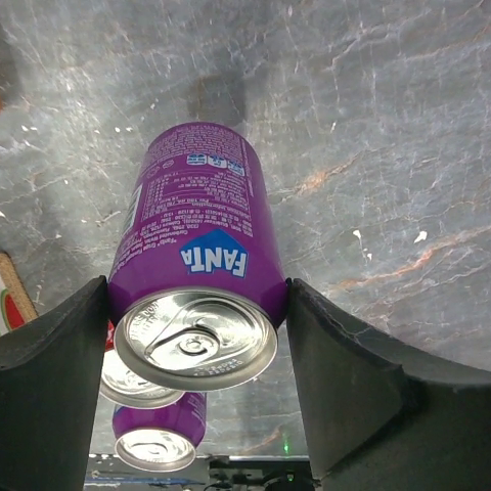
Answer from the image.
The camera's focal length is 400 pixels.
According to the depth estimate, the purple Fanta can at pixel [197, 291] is 117 mm from the camera.
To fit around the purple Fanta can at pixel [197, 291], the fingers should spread 57 mm.
